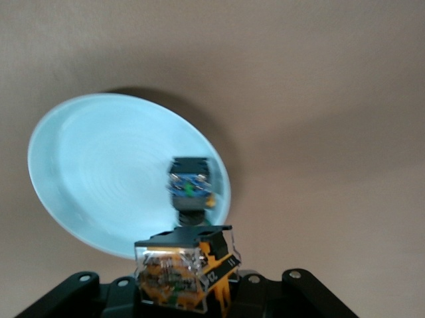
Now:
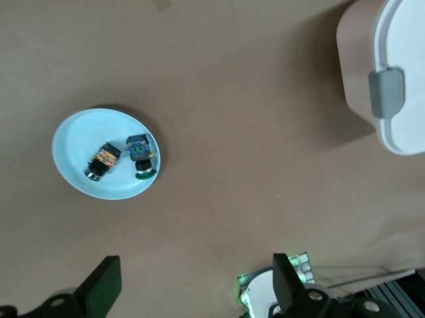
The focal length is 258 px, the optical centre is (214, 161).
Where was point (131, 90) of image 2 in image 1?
[198, 66]
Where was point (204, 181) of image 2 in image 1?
[290, 253]
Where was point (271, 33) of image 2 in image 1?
out of view
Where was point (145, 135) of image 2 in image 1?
[205, 160]
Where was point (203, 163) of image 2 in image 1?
[299, 226]
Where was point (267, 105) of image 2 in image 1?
out of view
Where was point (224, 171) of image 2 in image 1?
[331, 243]
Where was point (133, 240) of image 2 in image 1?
hidden
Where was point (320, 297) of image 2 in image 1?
on the gripper
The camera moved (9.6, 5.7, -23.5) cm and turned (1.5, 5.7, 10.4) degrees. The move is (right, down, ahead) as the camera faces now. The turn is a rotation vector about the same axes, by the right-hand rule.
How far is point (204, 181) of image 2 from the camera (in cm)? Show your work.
In image 1: (290, 253)
Lens distortion: small
Corrected for the turn = (290, 253) rotated by (-1.5, -5.7, -10.4) degrees = (279, 245)
Parallax in x = 279 − 204 = 75 px
Pixels from centre = 279 − 214 = 65 px
Depth = (focal length × move right − pixels from centre × move ahead) ÷ parallax = (258 × 9.6 − 65 × (-23.5)) ÷ 75 = (2476.8 − (-1527.5)) ÷ 75 = 4004.3 ÷ 75 = 53.4 cm
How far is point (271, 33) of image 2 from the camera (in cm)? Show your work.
In image 1: out of view, so can't triangulate
Depth by eye ≈ 41.6 cm
